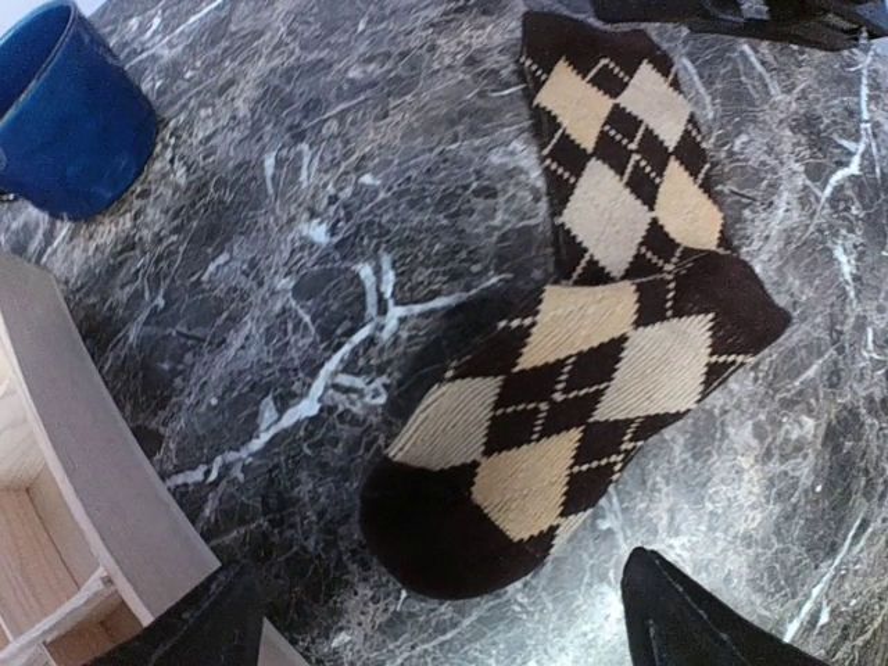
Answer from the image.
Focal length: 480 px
<question>Wiping the photo from its right edge toward its left edge, which gets reached sooner, the argyle sock @ (509, 451) or the navy mug?</question>
<answer>the argyle sock</answer>
<question>Should someone push the navy mug leftward, as the camera sees it, to bring it within the gripper's reach?</question>
<answer>no</answer>
